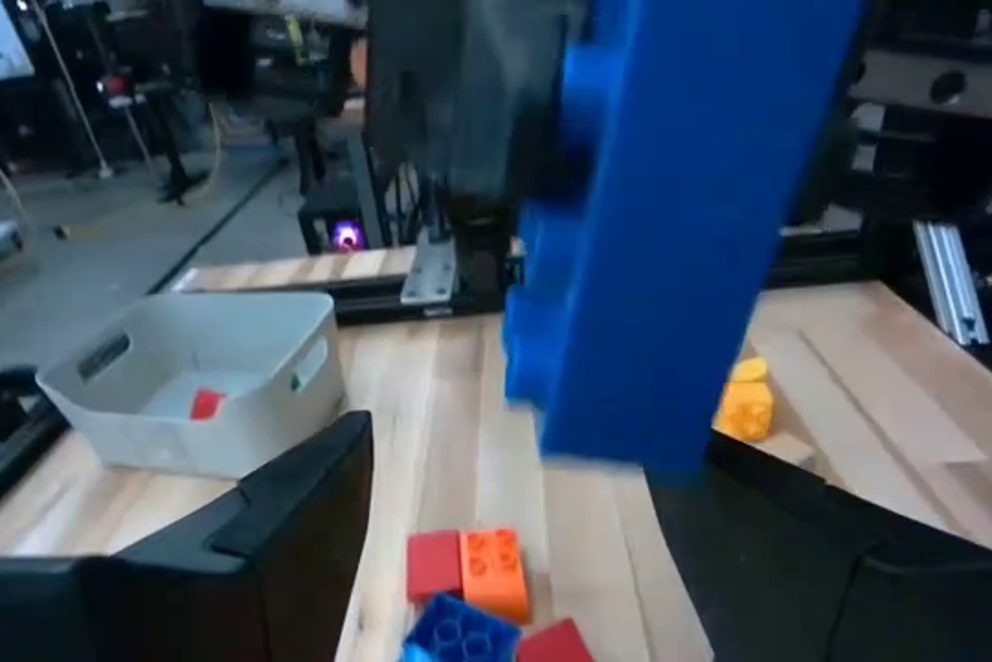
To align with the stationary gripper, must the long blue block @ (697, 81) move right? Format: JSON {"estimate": false}
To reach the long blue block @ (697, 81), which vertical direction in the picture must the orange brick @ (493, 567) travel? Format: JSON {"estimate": "up"}
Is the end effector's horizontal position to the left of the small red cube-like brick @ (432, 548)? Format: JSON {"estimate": false}
